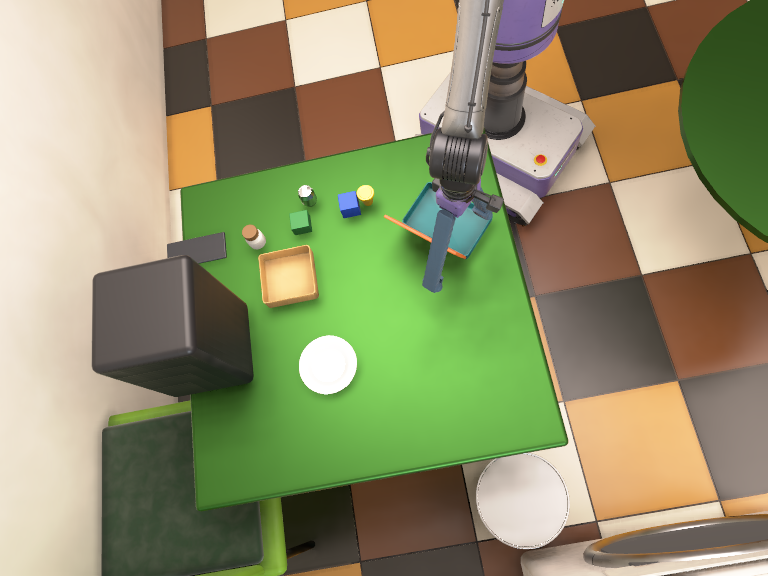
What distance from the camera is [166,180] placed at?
251.7 centimetres

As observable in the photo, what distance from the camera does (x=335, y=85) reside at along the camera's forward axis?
2.593m

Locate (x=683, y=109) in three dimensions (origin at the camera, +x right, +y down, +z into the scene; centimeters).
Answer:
(80.8, -48.2, 154.2)

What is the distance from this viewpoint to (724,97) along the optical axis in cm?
153.8

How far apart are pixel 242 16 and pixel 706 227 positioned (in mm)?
2297

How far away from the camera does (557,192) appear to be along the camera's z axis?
89.93 inches

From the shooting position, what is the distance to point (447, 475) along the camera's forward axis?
6.540 feet

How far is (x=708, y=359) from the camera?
2007 millimetres

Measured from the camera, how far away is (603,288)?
2.135 m

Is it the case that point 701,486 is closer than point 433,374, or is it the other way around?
point 433,374

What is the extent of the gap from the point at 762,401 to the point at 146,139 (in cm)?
253.7

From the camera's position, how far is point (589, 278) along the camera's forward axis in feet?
7.069

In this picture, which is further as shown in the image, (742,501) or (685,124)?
(742,501)

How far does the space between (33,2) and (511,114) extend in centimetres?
158.7

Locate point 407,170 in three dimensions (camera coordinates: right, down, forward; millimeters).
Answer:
(65, -327, 1590)

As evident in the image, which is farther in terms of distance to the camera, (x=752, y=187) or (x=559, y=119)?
(x=559, y=119)

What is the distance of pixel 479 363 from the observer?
1392 millimetres

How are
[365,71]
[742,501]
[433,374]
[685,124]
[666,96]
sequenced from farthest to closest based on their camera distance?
1. [365,71]
2. [666,96]
3. [742,501]
4. [685,124]
5. [433,374]

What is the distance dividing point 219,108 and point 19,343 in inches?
61.30

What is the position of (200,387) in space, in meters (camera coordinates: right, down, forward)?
(-0.446, 0.242, 1.388)

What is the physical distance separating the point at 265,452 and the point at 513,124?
56.78 inches

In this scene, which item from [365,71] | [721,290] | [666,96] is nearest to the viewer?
[721,290]

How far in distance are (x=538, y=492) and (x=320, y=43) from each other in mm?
2155
